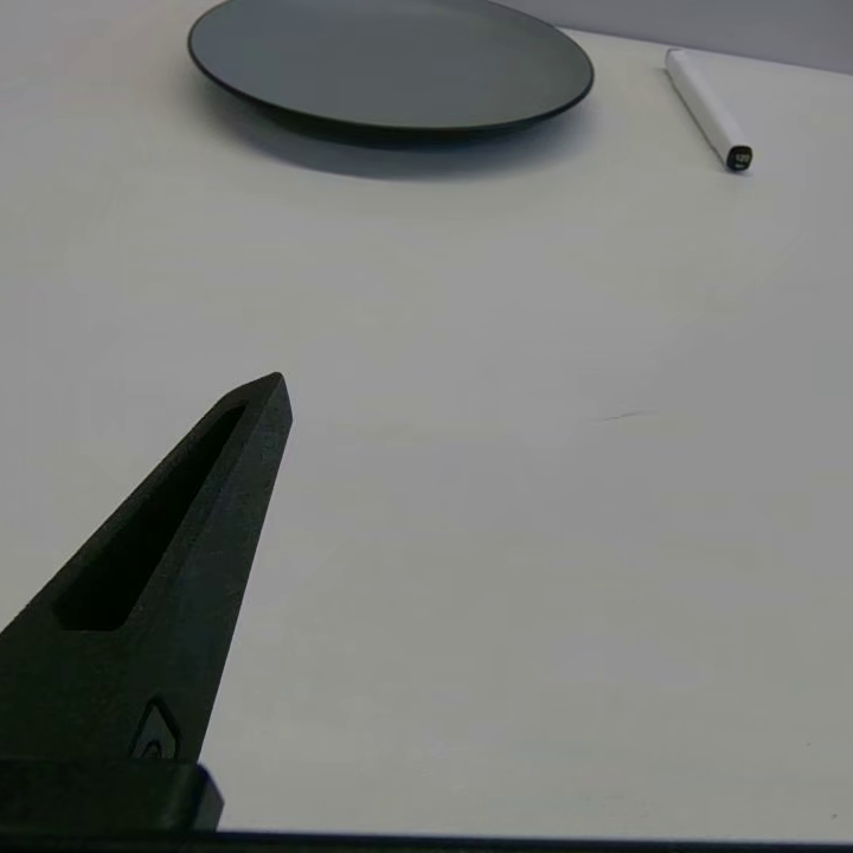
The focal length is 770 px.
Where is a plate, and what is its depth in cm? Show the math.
Location: (389, 59)
Endpoints: (198, 67), (592, 67)
Apparent size = 592 - 198 = 394 px
Physical size: about 21.7 cm
Distance from the camera = focal length * physical size / apparent size = 770 * 21.7 / 394 = 42.4 cm
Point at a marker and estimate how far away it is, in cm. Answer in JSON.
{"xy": [709, 108], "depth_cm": 45.6}
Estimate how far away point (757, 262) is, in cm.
35.7
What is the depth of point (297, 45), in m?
0.45
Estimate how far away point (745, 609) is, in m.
0.21
